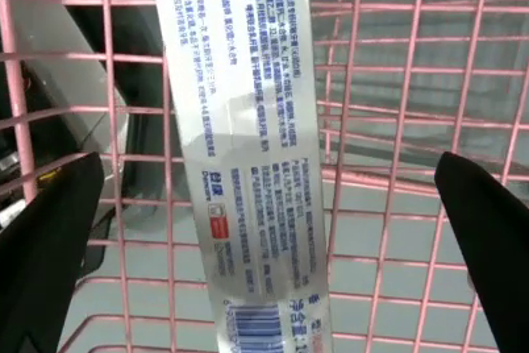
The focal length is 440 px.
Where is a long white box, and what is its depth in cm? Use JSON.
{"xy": [242, 144], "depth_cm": 12.4}
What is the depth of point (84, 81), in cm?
57.0
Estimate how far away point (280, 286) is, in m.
0.138
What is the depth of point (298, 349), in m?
0.147
